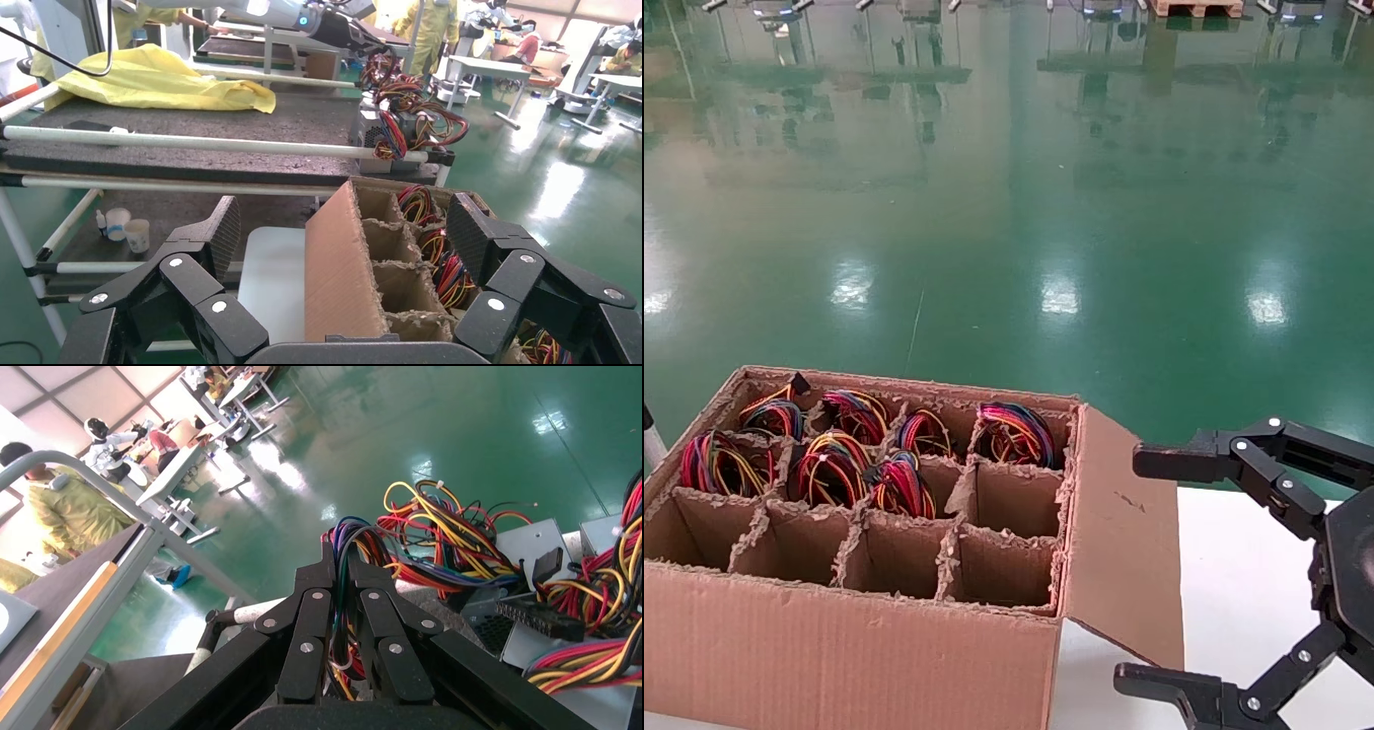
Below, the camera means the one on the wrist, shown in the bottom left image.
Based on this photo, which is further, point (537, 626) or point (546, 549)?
point (546, 549)

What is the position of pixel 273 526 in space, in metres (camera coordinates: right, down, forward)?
(-0.442, -0.236, 3.047)

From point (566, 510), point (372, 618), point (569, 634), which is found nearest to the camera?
point (372, 618)

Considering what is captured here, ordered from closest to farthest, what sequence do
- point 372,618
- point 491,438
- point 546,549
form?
1. point 372,618
2. point 546,549
3. point 491,438

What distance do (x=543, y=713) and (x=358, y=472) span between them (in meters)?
2.822

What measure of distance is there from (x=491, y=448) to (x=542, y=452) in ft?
1.021

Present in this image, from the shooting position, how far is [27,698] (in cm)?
52.7

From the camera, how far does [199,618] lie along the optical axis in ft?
9.199

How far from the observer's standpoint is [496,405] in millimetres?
2235

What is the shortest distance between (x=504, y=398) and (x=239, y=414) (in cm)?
437.2

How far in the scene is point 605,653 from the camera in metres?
0.168

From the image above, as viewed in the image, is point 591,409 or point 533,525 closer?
point 533,525

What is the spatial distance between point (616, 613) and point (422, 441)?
255.0cm

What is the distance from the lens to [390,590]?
4.98 inches

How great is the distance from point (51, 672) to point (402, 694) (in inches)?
27.44

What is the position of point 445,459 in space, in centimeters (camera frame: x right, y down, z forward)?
(83.6, -62.3, 221.5)

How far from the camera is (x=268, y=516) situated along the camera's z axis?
322.9cm

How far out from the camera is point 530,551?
0.847 feet

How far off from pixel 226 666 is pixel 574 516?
177.2cm

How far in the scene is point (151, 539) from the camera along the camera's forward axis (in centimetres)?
76.9

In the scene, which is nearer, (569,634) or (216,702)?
(216,702)

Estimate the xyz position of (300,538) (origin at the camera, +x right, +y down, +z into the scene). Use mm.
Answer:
(-167, -115, 2663)

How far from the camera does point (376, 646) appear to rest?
9.8 centimetres
